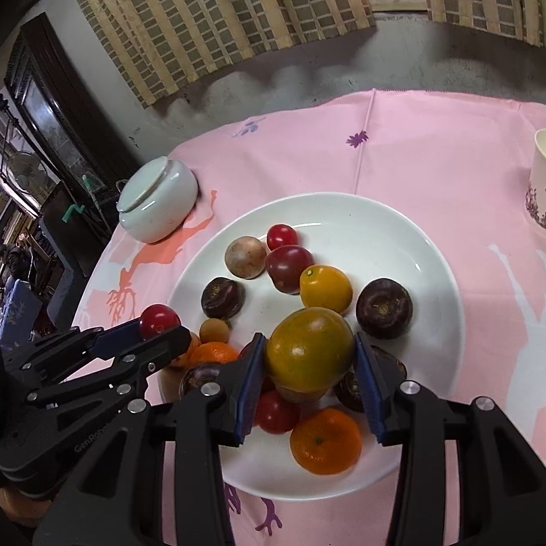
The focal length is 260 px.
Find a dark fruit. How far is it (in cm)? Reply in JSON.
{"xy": [383, 304], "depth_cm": 17.1}
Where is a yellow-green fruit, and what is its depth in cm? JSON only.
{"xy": [311, 347], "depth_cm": 9.8}
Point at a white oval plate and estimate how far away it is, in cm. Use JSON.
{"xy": [355, 234], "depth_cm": 22.3}
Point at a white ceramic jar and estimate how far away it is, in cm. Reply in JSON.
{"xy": [159, 196], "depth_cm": 29.3}
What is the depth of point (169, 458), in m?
0.18
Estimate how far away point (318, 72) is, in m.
0.66
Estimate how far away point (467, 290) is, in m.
0.18
